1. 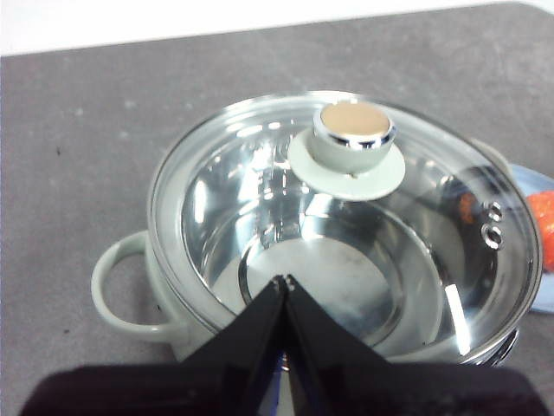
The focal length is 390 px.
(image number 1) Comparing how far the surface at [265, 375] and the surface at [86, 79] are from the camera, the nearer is the surface at [265, 375].
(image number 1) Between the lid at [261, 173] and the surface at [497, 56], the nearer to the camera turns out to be the lid at [261, 173].
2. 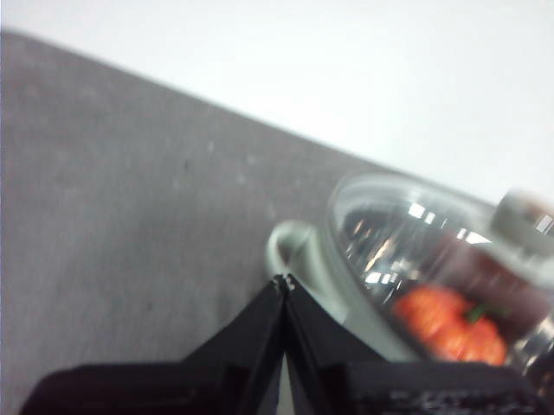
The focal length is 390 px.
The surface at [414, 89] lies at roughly 79.8 cm from the camera.
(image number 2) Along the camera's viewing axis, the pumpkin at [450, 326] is 28.6 cm out.
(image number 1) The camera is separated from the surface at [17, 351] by 31.0 cm.
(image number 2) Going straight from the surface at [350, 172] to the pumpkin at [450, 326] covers 49.8 cm.
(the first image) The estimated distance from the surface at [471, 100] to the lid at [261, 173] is 45.2 cm.
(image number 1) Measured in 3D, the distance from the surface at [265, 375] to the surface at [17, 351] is 30.9 cm.
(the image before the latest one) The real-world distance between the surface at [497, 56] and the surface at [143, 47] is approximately 64.3 cm.
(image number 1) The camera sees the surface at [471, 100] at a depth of 62.3 cm.
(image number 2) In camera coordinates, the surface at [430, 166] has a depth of 90.5 cm.
